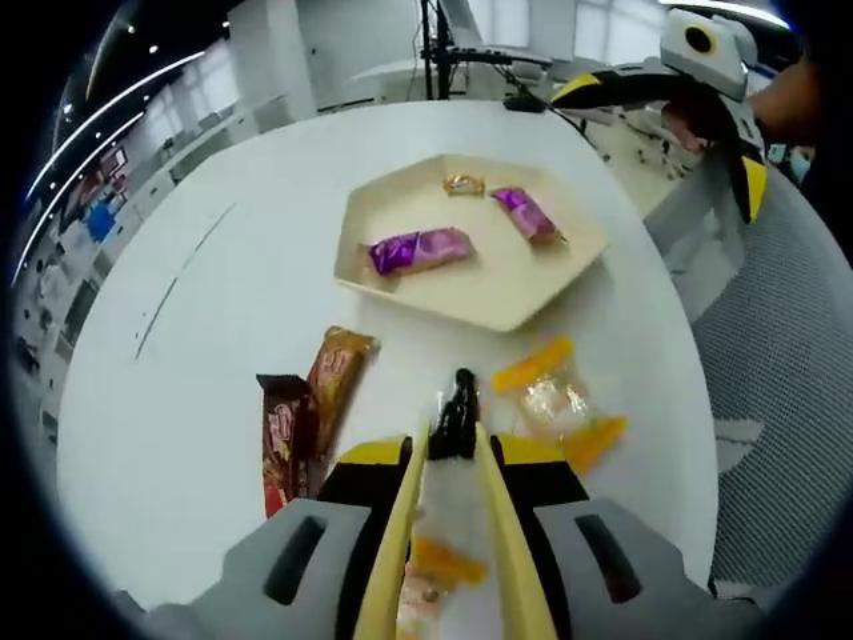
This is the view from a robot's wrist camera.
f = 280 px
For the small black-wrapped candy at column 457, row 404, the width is 0.022 metres.
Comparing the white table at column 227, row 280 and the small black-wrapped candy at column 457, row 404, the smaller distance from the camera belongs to the small black-wrapped candy.
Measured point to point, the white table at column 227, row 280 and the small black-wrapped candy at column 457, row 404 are 0.263 metres apart.
